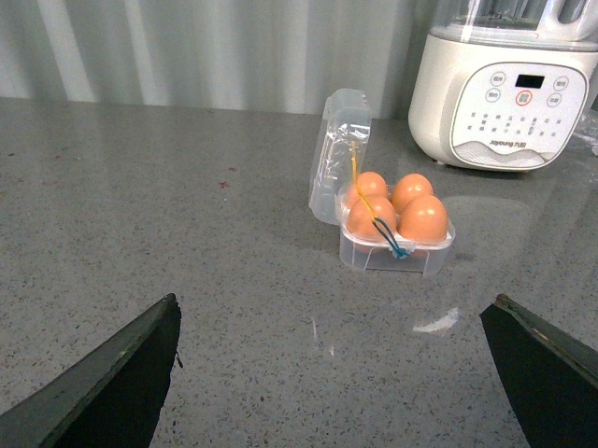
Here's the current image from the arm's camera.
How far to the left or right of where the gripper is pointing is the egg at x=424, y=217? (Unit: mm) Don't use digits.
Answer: ninety-seven millimetres right
